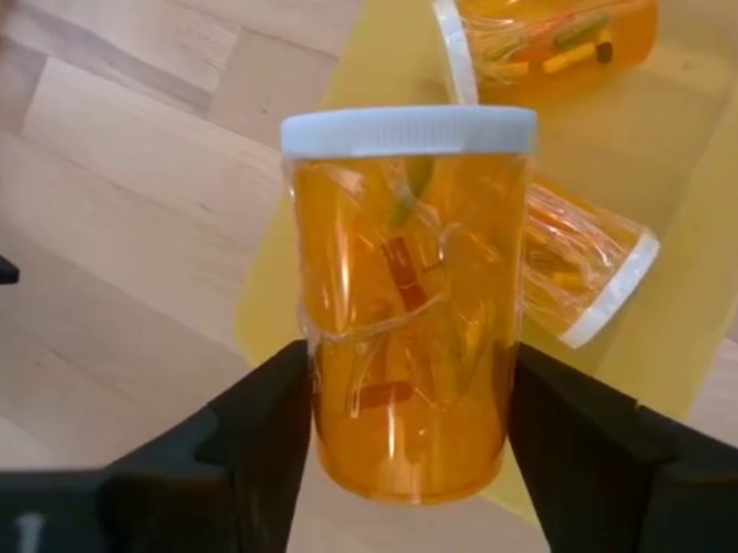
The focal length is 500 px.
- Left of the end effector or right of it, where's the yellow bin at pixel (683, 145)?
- Right.
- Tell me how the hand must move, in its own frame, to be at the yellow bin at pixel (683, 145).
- 11.0 cm right, 3.7 cm up, 9.7 cm forward.
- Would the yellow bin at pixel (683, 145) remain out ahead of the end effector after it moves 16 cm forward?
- Nope.
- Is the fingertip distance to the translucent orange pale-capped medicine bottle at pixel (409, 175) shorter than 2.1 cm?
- Nope.
